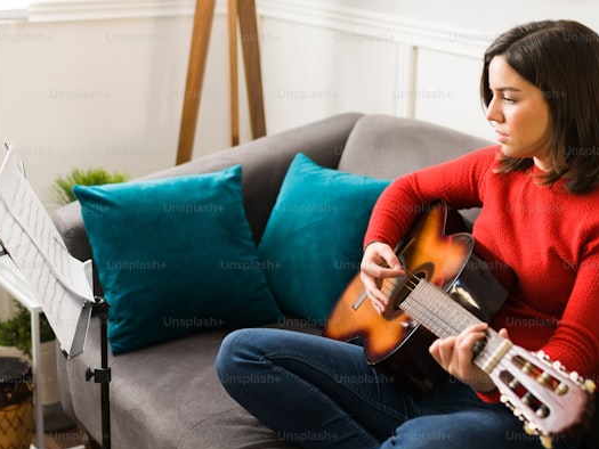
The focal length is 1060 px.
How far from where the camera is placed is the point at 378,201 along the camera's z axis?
225cm

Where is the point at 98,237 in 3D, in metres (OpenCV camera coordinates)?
(-0.45, 0.03, 2.40)

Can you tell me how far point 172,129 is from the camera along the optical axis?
3.45 meters

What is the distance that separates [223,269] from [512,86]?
0.88 m

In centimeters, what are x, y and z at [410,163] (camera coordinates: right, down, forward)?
(26, -15, 252)

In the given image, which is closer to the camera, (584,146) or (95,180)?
(584,146)

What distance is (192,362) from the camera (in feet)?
7.58

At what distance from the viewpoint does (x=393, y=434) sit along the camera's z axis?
1.96 metres

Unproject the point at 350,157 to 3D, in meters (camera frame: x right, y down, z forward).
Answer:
(0.13, -0.17, 2.70)

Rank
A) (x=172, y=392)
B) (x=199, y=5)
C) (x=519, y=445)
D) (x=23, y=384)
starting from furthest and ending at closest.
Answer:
1. (x=199, y=5)
2. (x=23, y=384)
3. (x=172, y=392)
4. (x=519, y=445)

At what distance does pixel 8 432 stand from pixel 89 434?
0.73 feet

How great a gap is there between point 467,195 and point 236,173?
0.66m

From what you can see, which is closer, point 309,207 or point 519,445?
point 519,445

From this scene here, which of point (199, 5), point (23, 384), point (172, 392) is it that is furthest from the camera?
point (199, 5)

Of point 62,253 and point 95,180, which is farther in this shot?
point 95,180

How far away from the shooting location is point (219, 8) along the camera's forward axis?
342 centimetres

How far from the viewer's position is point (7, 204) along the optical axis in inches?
69.9

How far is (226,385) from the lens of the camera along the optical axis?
2049mm

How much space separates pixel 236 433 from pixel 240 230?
23.5 inches

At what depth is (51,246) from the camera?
188cm

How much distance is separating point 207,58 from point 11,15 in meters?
0.62

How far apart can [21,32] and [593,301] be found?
1.97 m

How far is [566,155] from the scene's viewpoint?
1829 millimetres
